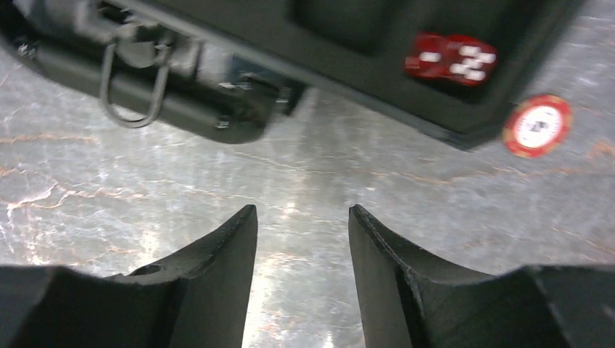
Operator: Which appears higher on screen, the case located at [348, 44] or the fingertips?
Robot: The case located at [348, 44].
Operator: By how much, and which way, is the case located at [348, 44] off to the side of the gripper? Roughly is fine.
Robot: Right 2 cm.
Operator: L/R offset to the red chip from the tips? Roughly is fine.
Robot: Right 15 cm.
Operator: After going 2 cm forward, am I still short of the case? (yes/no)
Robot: Yes.
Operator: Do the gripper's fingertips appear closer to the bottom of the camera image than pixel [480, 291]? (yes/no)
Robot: No.
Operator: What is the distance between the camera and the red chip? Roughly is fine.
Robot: Around 19 cm.
